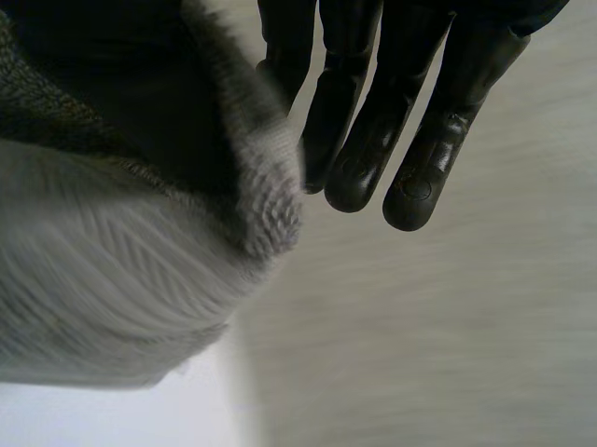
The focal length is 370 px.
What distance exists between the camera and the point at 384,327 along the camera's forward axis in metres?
0.573

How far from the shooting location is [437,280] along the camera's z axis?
55.0 cm

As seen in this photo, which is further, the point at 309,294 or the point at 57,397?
the point at 309,294

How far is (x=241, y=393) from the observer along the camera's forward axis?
617 mm

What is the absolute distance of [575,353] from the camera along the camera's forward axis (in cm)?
50.8

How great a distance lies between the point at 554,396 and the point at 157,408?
1.788 feet

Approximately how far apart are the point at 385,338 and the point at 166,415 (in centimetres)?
33.1

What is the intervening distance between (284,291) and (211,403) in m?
0.199

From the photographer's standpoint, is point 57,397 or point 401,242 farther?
point 401,242

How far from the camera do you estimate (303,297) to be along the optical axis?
0.604 meters

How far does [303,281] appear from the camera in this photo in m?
0.603

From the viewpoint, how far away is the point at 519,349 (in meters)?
0.526

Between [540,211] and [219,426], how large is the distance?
55.9 centimetres

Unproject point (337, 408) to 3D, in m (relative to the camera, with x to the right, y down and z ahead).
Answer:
(0.069, 0.309, 0.600)

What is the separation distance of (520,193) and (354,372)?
36.9 centimetres

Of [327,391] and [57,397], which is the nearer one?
[57,397]

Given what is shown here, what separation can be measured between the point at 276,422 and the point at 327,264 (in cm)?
29.4

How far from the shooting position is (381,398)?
581mm

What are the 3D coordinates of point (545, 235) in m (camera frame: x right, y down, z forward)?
(0.348, 0.020, 0.507)

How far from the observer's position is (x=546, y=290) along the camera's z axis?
0.511 metres

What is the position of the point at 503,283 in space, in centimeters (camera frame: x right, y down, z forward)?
(30.0, 9.1, 52.6)
